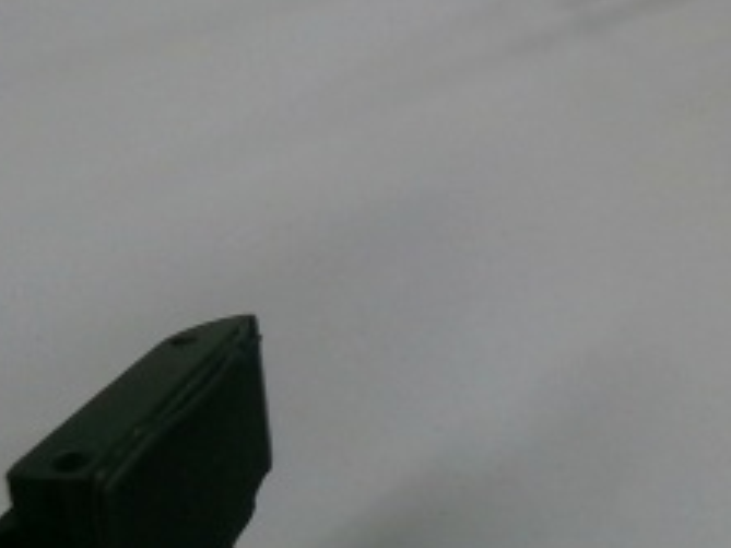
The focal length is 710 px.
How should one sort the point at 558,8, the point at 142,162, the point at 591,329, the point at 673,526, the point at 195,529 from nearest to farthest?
the point at 195,529 < the point at 673,526 < the point at 591,329 < the point at 142,162 < the point at 558,8

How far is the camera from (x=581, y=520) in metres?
0.131

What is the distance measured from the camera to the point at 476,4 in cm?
25.2

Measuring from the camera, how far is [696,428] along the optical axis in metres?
0.143

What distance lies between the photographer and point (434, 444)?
14.3cm

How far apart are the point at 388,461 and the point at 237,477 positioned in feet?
0.197

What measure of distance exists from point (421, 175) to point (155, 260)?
0.070 m

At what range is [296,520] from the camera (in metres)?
0.134

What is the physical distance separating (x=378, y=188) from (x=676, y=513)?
10.9 centimetres

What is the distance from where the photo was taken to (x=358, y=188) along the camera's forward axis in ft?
0.628

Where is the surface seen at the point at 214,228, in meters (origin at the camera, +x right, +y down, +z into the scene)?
(-0.036, -0.011, 0.183)

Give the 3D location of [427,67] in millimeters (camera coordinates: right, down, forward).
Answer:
(20, -65, 227)

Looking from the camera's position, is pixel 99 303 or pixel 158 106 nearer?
pixel 99 303

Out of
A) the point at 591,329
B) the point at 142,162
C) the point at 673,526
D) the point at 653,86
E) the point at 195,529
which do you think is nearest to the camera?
the point at 195,529

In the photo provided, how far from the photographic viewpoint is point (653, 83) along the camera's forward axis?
0.732 ft

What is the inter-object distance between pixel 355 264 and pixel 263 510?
6.3 centimetres

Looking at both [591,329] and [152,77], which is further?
[152,77]

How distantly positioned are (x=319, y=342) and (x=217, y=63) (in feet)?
0.358

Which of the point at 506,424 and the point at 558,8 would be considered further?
the point at 558,8

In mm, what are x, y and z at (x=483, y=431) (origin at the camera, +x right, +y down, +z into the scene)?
(25, 33, 144)

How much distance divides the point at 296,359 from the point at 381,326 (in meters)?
0.020

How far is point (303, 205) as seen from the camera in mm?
188

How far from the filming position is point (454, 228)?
18.2 cm
